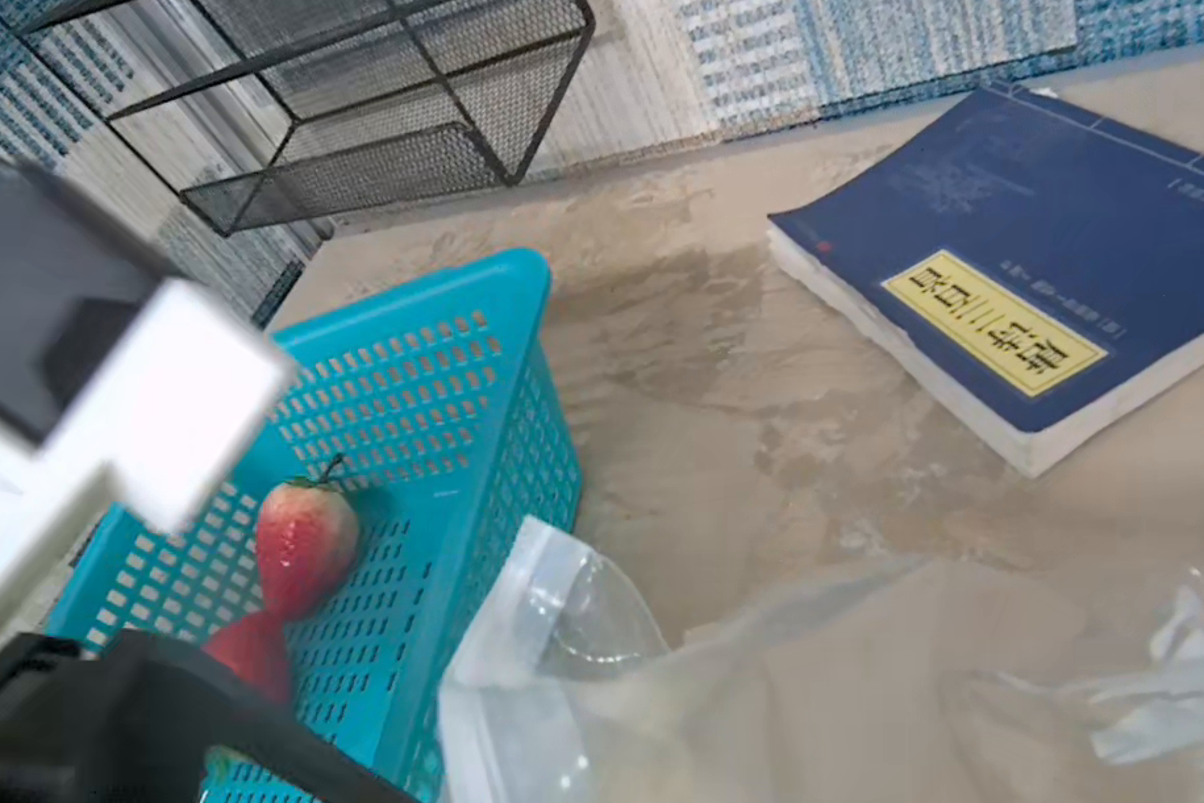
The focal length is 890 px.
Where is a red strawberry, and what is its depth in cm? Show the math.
Location: (303, 524)
Opposite edges: (256, 549), (360, 531)
Span in pixels = sqrt((360 - 256)**2 + (549 - 531)**2) = 106 px
Real span ~ 5.7 cm
Depth = focal length * real span / span in pixels = 890 * 5.7 / 106 = 47.9 cm
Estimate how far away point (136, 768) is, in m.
0.189
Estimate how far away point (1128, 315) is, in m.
0.318
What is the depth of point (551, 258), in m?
0.580
